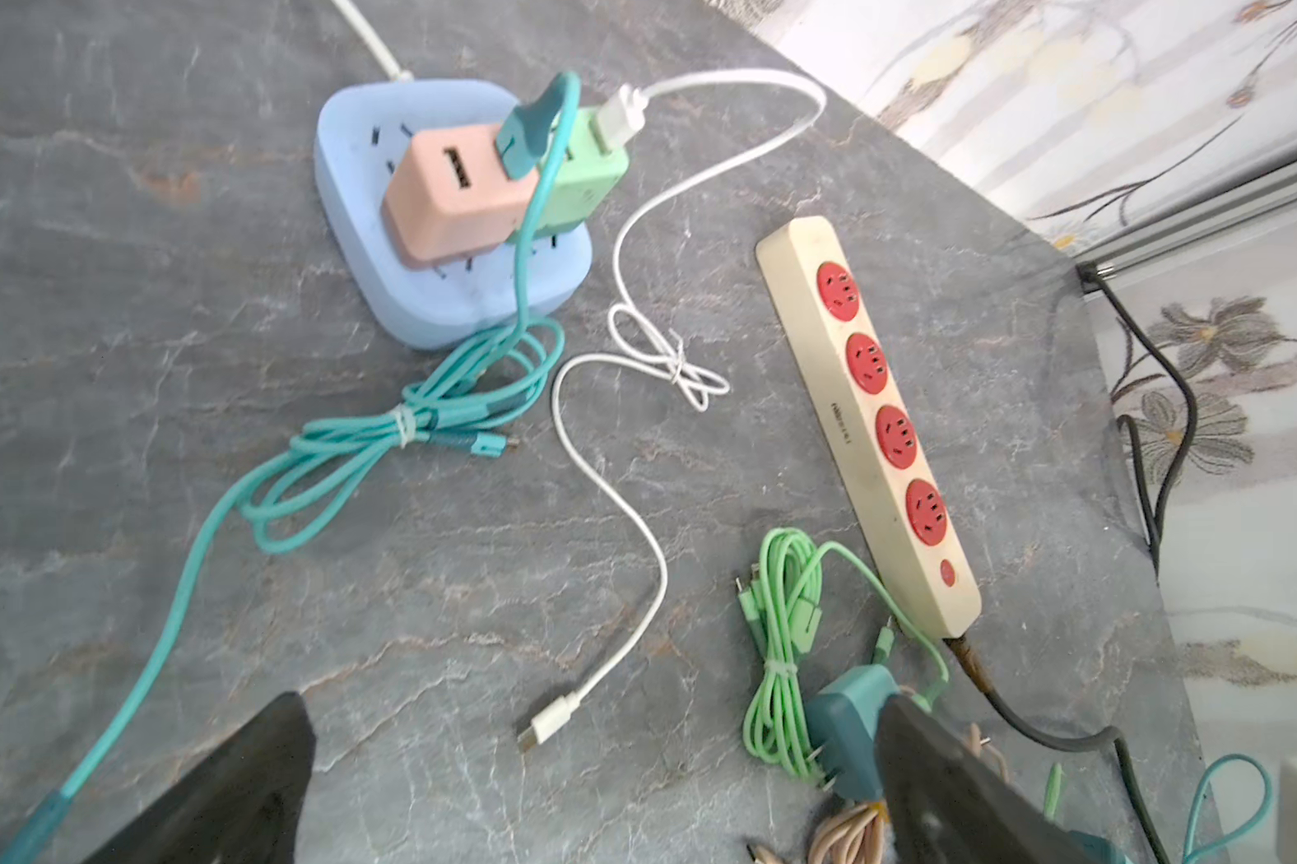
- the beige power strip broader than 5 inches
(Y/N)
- N
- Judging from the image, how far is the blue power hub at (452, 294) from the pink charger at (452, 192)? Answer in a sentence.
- They're about 1.8 inches apart.
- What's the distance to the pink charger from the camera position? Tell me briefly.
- 6.5 inches, roughly.
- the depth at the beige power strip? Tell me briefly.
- Roughly 12.7 inches from the viewpoint.
